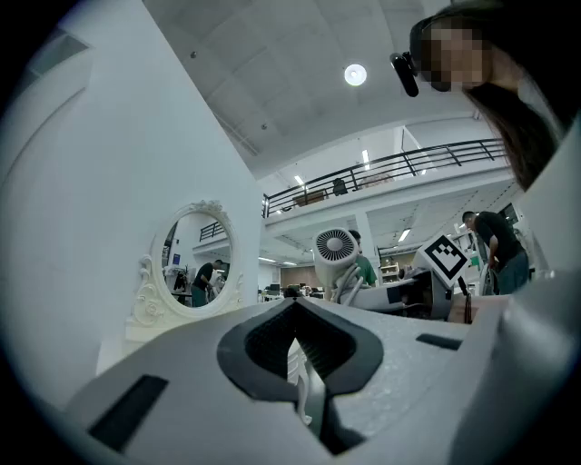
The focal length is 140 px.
Q1. Please tell me the depth of the spot at 374,152 as seen from the camera. Measure in m. Leave out the unit.
A1. 3.99

Q2. Which one is closer up, the spot at 231,353 or the spot at 353,125?
A2. spot at 231,353

Q3. So how far away from us is the dryer in this picture in m? Leave out the unit.
A3. 0.19

